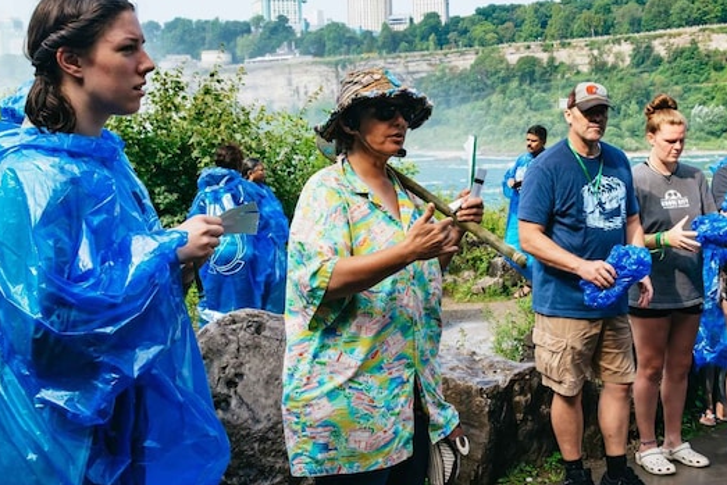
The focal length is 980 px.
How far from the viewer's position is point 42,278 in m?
2.09

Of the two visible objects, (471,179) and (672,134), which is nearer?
(471,179)

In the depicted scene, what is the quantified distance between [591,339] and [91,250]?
2.69 meters

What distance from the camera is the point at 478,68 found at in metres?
72.1

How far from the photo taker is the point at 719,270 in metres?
4.93

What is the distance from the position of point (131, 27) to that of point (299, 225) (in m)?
0.71

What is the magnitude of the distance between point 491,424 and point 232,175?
3046 mm

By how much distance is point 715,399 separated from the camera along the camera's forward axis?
5.75 metres

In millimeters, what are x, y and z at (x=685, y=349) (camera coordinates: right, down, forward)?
(1618, 538, 4867)

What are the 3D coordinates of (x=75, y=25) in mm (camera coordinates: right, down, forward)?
(-656, -495, 2263)

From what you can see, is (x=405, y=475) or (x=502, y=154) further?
(x=502, y=154)

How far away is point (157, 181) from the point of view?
10.8 metres

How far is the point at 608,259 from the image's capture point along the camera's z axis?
13.8 feet

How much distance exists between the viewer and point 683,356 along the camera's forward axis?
4.87 meters

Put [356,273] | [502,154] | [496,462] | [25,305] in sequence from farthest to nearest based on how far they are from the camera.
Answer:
[502,154] > [496,462] > [356,273] > [25,305]

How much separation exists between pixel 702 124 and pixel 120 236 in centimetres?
3438

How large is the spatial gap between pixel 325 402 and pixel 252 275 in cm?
446

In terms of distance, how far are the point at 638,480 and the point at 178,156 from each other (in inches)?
292

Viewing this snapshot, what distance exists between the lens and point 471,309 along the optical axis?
10.1 meters

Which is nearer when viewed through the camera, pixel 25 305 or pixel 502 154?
pixel 25 305

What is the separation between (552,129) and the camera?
206 feet

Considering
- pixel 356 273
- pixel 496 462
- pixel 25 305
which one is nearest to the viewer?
pixel 25 305

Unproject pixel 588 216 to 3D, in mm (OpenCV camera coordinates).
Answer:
(990, -116, 4269)
